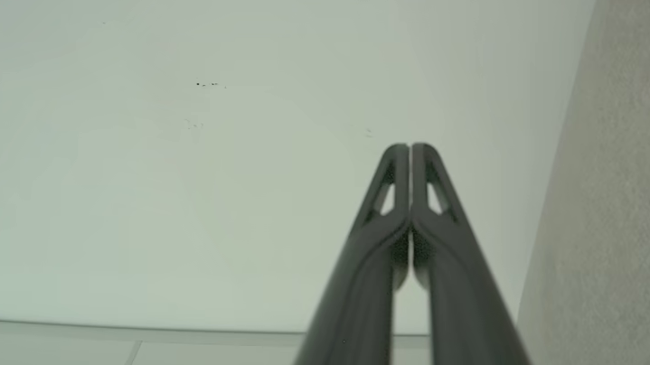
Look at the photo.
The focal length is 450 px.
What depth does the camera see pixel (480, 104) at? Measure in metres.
0.633
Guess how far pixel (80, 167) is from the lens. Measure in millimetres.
835
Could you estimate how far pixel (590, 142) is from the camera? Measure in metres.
0.280
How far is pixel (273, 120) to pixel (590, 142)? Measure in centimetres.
51.6
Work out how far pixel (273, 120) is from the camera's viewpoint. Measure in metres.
0.717
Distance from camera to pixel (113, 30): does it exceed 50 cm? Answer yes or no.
Yes
